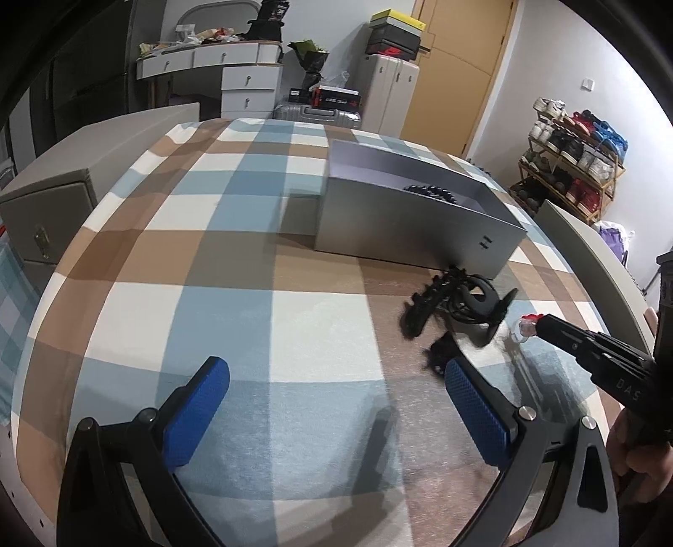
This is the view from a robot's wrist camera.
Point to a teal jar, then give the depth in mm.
teal jar not visible
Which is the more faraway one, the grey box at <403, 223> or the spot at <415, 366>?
the grey box at <403, 223>
